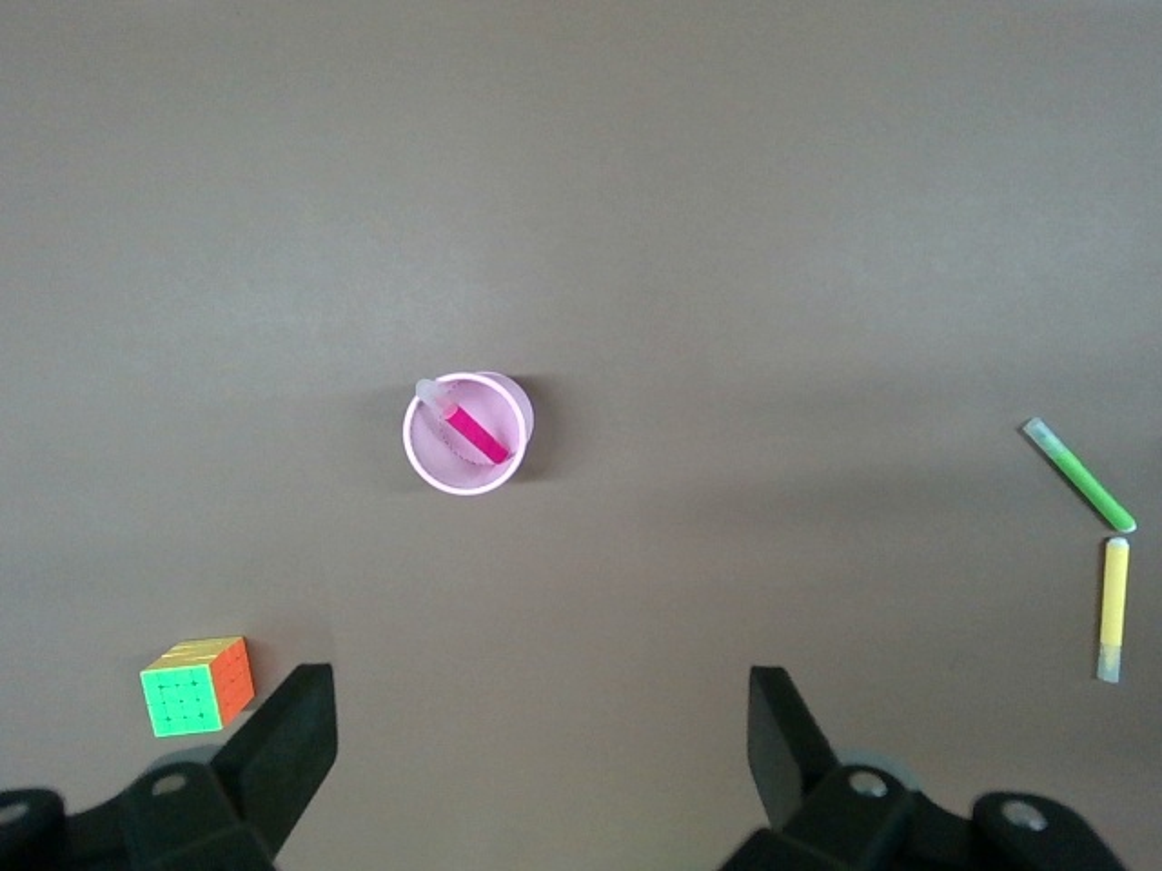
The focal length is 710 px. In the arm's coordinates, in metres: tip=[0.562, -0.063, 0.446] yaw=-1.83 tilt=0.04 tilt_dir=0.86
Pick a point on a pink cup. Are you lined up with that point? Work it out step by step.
Pink cup: pixel (442, 454)
Going straight down, the gripper lands at: (592, 476)
Error right in the picture ≈ -0.122 m
Error up in the picture ≈ 0.026 m
Picture right, in the arm's axes = (cos(yaw), sin(yaw)) = (cos(-1.83), sin(-1.83)) = (-0.256, -0.967)
Picture up, in the arm's axes = (-sin(yaw), cos(yaw)) = (0.967, -0.256)
Move = error right × picture right + error up × picture up = -0.122 × (-0.256, -0.967) + 0.026 × (0.967, -0.256) = (0.056, 0.111) m
Goal = tip + move = (0.562, -0.063) + (0.056, 0.111) = (0.618, 0.048) m
Distance to move = √(0.056² + 0.111²) = 0.124 m
Lined up (within 0.02 m)? 0.124 ≥ 0.02, so no
